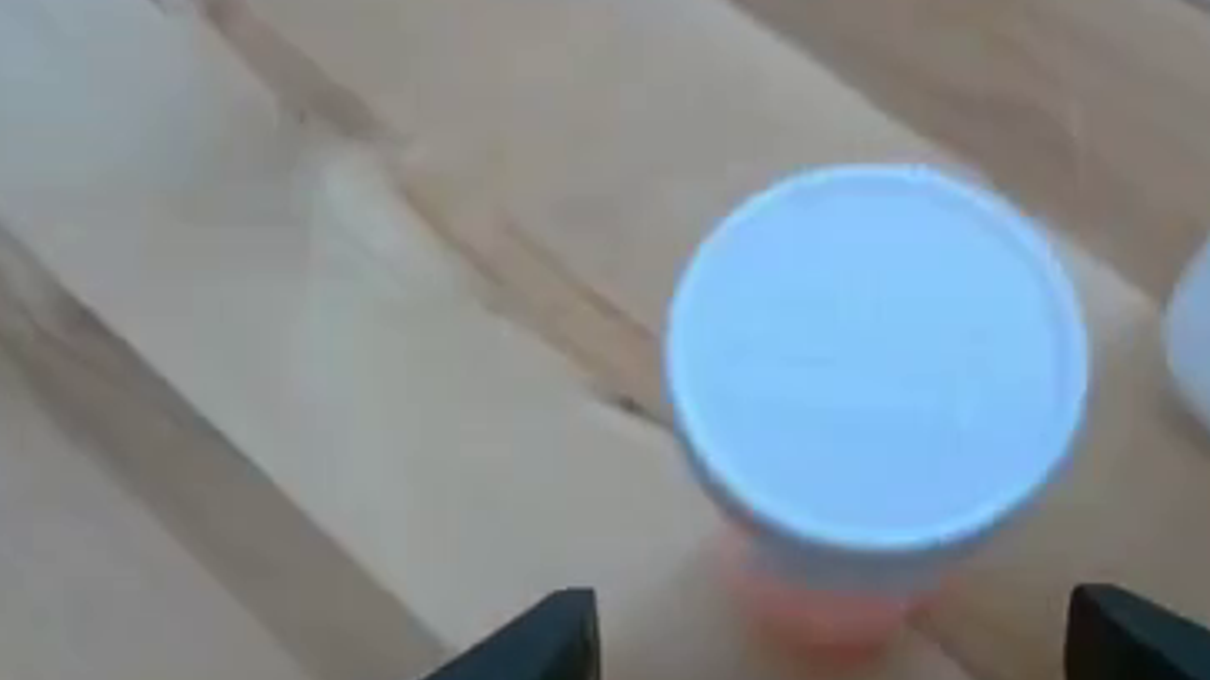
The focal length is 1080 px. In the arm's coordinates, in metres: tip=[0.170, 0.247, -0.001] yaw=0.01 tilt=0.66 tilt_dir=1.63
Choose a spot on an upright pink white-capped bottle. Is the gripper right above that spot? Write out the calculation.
Upright pink white-capped bottle: at (878, 378)
Spot straight below the gripper: (851, 625)
Error right in the picture ≈ 0.000 m
Error up in the picture ≈ 0.009 m
Picture right, in the arm's axes = (cos(yaw), sin(yaw)) = (cos(0.01), sin(0.01)) = (1.000, 0.010)
Picture up, in the arm's axes = (-sin(yaw), cos(yaw)) = (-0.010, 1.000)
Move = error right × picture right + error up × picture up = 0.000 × (1.000, 0.010) + 0.009 × (-0.010, 1.000) = (0.000, 0.009) m
Goal = tip + move = (0.170, 0.247) + (0.000, 0.009) = (0.170, 0.256) m
Distance to move = √(0.000² + 0.009²) = 0.009 m
Lined up (within 0.02 m)? 0.009 < 0.02, so yes
